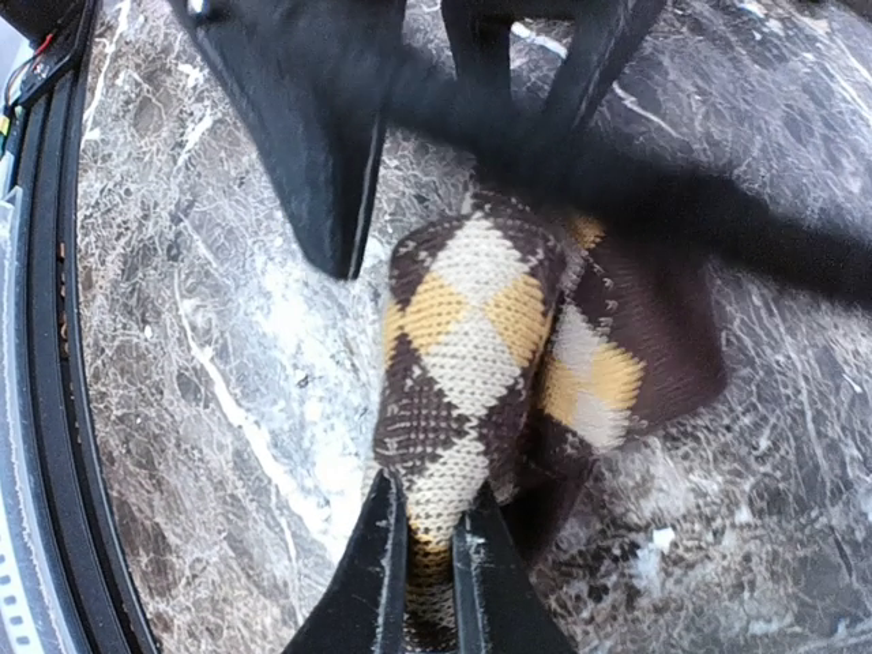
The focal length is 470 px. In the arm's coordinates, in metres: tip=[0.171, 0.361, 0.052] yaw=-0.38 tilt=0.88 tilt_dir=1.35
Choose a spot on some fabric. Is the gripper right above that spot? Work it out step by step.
Fabric: at (559, 361)
Spot straight below the gripper: (428, 494)
Error right in the image: about 0.027 m
Error up in the image: about 0.028 m
Image right, in the arm's axes = (cos(yaw), sin(yaw)) = (cos(-0.38), sin(-0.38)) = (0.929, -0.371)
Image up, in the arm's axes = (-sin(yaw), cos(yaw)) = (0.371, 0.929)
Move = error right * image right + error up * image up = 0.027 * (0.929, -0.371) + 0.028 * (0.371, 0.929) = (0.035, 0.016) m
Target = tip + move = (0.171, 0.361) + (0.035, 0.016) = (0.206, 0.377) m
Distance to move = sqrt(0.035^2 + 0.016^2) = 0.038 m
Lined up (within 0.02 m)? 0.038 >= 0.02, so no
